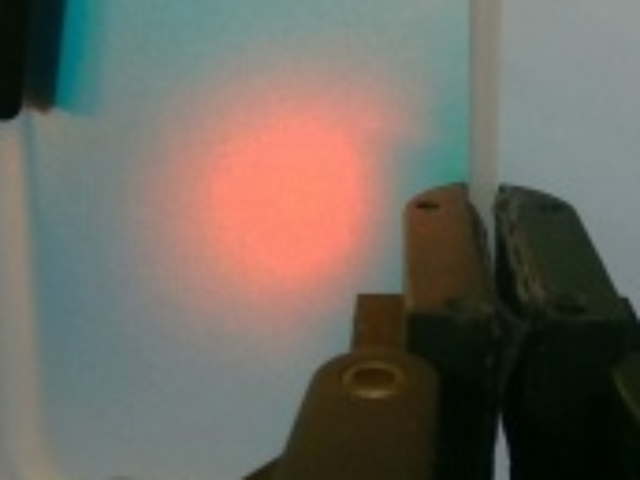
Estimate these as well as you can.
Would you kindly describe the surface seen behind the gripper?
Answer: A smooth, pale bluish surface
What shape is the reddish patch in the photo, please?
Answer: The reddish patch is roughly round.
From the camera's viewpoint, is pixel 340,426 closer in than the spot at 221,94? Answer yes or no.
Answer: yes
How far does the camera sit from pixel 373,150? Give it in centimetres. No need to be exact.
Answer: 13
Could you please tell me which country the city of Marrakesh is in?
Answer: Morocco
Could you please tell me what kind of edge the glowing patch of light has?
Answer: A soft, blurry edge
